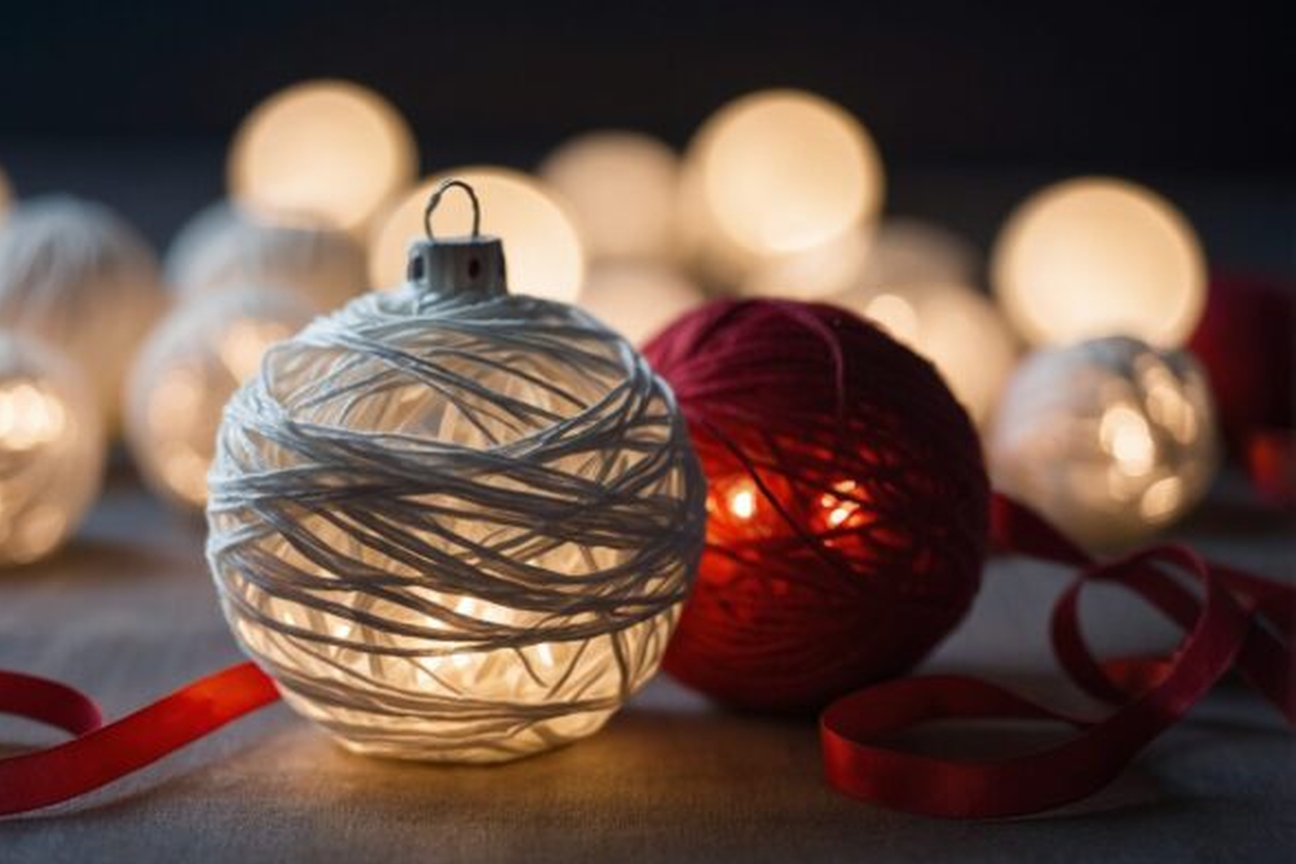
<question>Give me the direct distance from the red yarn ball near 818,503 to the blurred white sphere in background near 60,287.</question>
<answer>26.2 centimetres.</answer>
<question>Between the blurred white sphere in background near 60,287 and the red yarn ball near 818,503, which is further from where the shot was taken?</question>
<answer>The blurred white sphere in background.</answer>
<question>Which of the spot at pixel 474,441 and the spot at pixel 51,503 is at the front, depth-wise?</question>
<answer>The spot at pixel 474,441.</answer>
